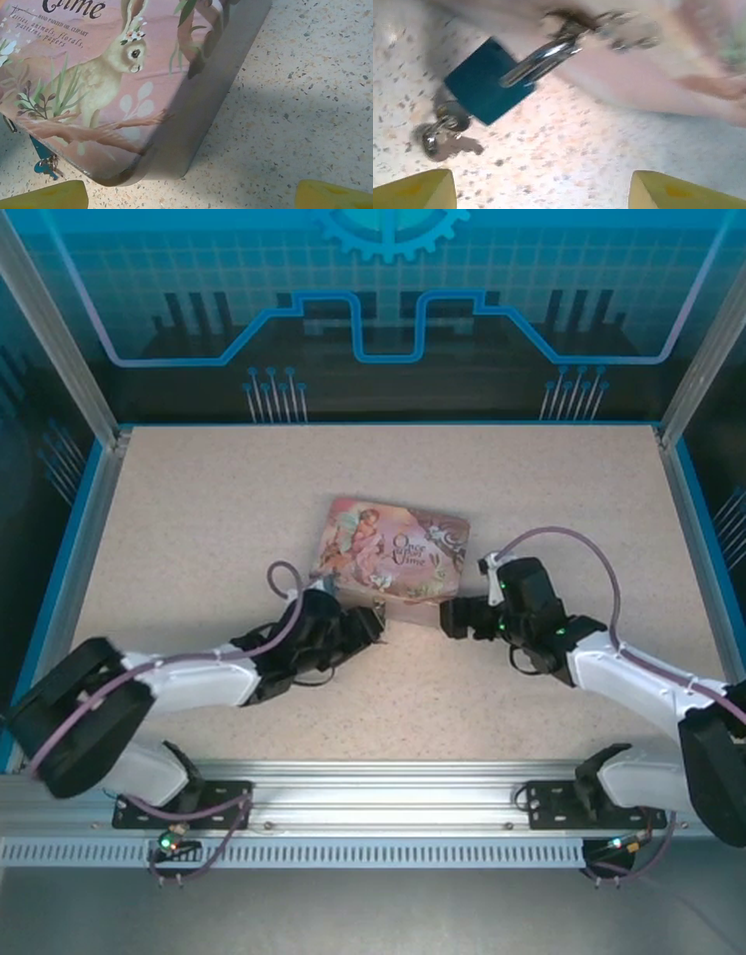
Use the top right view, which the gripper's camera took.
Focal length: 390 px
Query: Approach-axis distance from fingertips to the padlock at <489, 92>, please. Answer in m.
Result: 0.04 metres
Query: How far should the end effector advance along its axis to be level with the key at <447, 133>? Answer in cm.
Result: 5 centimetres
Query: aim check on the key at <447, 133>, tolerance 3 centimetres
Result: nope
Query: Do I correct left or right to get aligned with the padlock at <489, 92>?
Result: left
